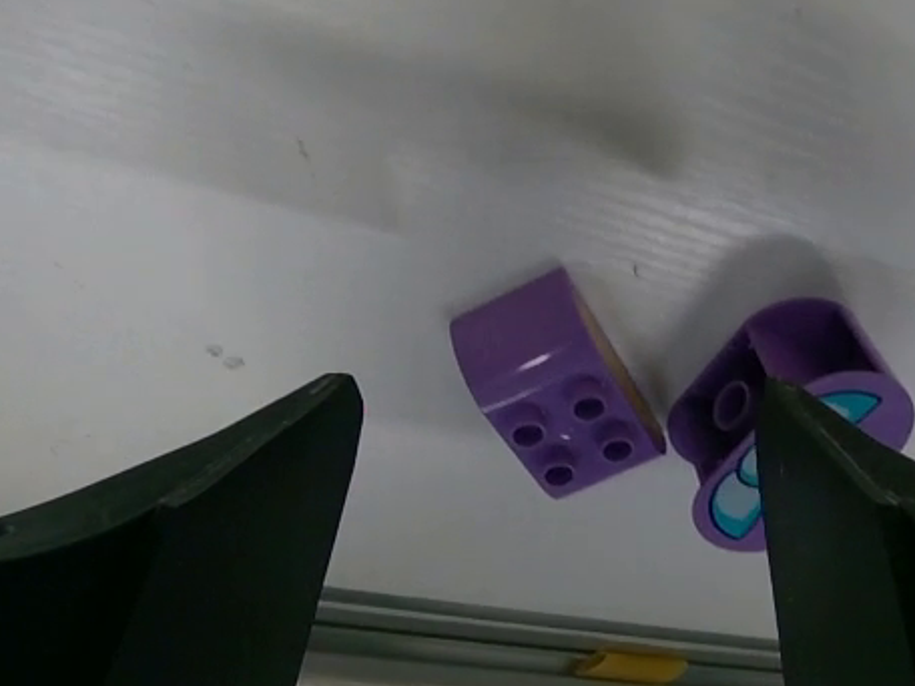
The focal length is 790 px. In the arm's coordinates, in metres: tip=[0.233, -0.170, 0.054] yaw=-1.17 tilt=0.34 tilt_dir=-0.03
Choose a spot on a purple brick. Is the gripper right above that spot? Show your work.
Purple brick: at (546, 380)
Where the gripper would land: (521, 284)
Offset right in the picture ≈ 0.004 m
Offset up in the picture ≈ -0.016 m
Picture right, in the arm's axes = (cos(yaw), sin(yaw)) = (cos(-1.17), sin(-1.17)) = (0.390, -0.921)
Picture up, in the arm's axes = (-sin(yaw), cos(yaw)) = (0.921, 0.390)
Move = offset right · picture right + offset up · picture up = 0.004 · (0.390, -0.921) + (-0.016) · (0.921, 0.390) = (-0.013, -0.010) m
Target = tip + move = (0.233, -0.170) + (-0.013, -0.010) = (0.220, -0.180) m
Length of the move = √((-0.013)² + (-0.010)²) = 0.016 m
Lined up (within 0.02 m)? 0.016 < 0.02, so yes
